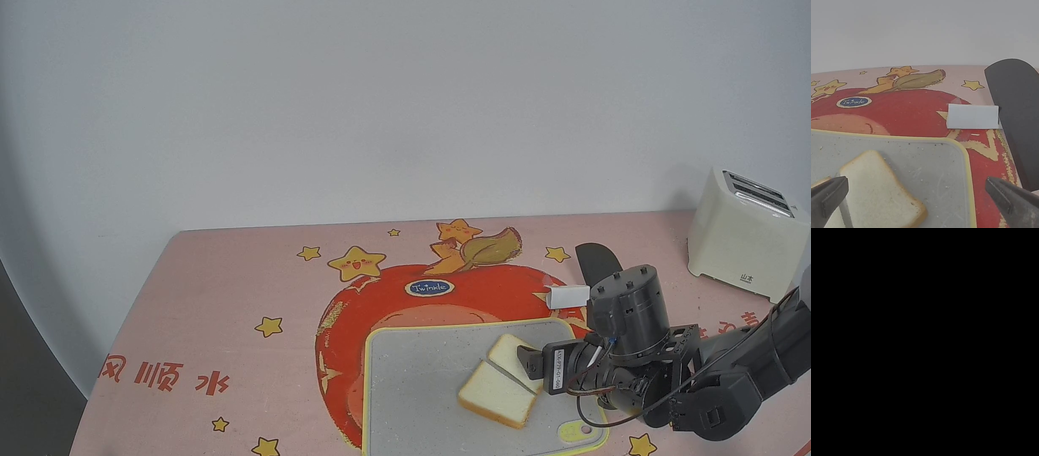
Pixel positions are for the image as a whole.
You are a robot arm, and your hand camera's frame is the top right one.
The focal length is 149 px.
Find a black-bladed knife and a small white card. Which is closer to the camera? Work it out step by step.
Black-bladed knife: pixel (1038, 121), depth ≈ 10.6 cm
Small white card: pixel (973, 116), depth ≈ 16.3 cm
Depths: 10.6 < 16.3
Closer: black-bladed knife
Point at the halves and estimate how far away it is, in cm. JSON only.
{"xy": [881, 198], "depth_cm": 10.8}
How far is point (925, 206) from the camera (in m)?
0.103
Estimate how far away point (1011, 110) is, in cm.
13.9
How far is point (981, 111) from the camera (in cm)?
16.2
